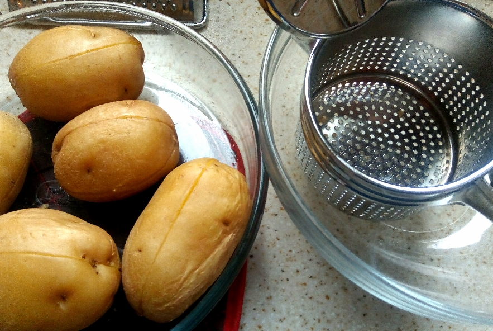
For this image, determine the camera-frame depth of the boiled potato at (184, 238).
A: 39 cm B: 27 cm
B
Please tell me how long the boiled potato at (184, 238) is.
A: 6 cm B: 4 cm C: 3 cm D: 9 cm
D
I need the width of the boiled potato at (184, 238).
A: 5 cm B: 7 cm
A
